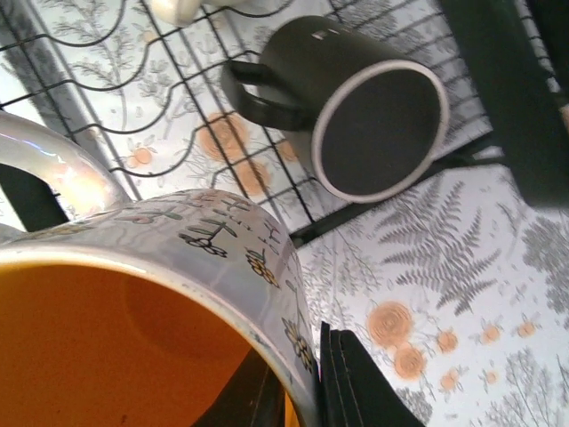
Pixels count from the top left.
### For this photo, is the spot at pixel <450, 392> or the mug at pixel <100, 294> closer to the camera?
the mug at pixel <100, 294>

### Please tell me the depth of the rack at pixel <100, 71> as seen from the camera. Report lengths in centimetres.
about 30.3cm

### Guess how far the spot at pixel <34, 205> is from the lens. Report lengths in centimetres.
about 26.0cm

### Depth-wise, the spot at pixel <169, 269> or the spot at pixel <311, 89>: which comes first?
the spot at pixel <169, 269>

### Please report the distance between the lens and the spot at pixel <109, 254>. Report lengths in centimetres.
about 6.2cm

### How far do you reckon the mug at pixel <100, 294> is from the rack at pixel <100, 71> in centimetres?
about 23.4cm

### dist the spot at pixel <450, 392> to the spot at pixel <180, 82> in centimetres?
about 35.8cm

